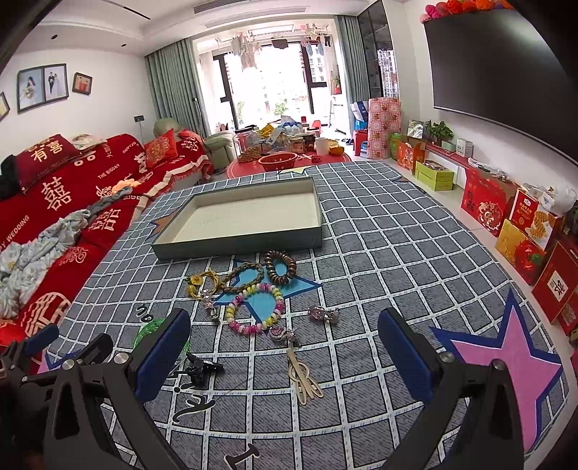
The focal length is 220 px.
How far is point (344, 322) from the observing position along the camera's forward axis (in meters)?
0.215

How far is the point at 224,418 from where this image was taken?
0.146 meters

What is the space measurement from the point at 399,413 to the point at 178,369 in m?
0.215

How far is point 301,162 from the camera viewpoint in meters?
1.102

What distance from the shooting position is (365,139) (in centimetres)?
245.5

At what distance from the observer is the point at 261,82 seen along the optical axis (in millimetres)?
3689

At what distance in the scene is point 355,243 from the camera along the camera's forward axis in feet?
1.027

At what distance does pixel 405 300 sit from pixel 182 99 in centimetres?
376.1

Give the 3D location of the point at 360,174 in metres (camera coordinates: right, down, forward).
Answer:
(0.205, -0.192, 0.540)

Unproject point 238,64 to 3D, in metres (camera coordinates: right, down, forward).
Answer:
(-0.906, -3.757, 3.372)

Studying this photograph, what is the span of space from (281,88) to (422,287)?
16.087 ft

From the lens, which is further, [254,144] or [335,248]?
[254,144]

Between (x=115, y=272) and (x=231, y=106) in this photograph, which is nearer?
(x=115, y=272)

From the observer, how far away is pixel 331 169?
0.591 m

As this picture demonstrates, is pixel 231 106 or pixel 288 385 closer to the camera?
pixel 288 385

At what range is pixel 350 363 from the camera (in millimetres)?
176

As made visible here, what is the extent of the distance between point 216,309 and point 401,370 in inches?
8.79

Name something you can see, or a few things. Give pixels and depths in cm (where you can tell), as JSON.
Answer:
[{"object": "black clip", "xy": [201, 371], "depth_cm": 17.6}, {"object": "bead bracelet", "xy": [249, 330]}, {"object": "wall screen", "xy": [499, 69]}, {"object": "beige hairpin", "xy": [303, 380], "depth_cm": 17.0}]
